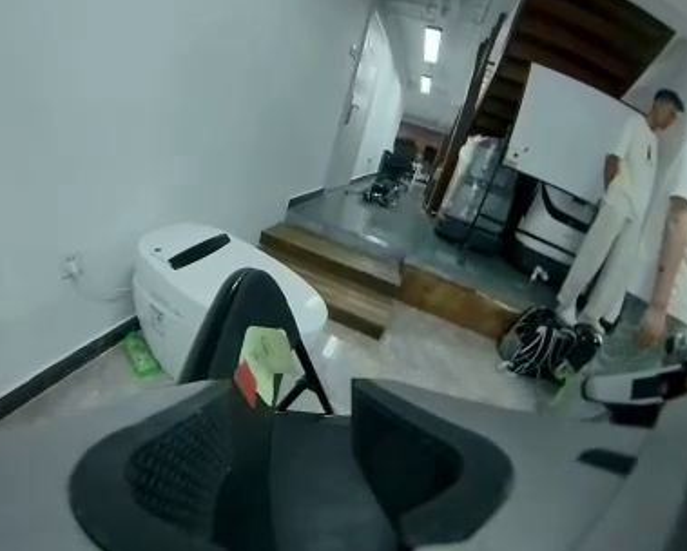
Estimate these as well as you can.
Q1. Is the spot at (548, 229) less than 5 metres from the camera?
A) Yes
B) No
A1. A)

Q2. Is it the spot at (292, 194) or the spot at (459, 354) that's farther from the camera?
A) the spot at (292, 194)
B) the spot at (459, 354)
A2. A)

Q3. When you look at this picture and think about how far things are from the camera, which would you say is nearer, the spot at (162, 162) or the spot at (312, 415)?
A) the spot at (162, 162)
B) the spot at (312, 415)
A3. B)

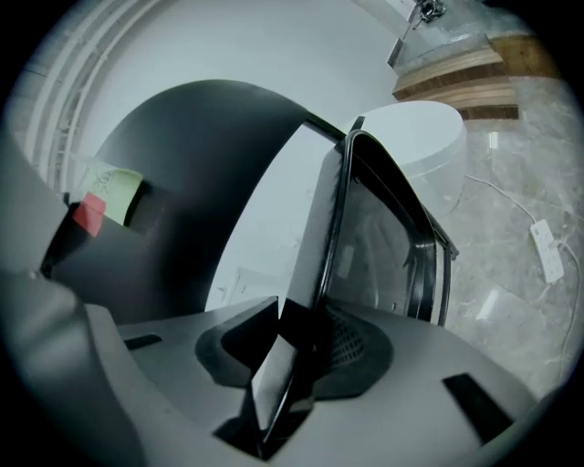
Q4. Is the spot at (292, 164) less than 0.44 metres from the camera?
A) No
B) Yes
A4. A)

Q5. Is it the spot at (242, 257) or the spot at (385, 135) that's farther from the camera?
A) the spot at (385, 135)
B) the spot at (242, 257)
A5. B)

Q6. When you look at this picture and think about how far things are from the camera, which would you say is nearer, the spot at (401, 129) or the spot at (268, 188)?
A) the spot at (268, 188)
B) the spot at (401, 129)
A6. B)

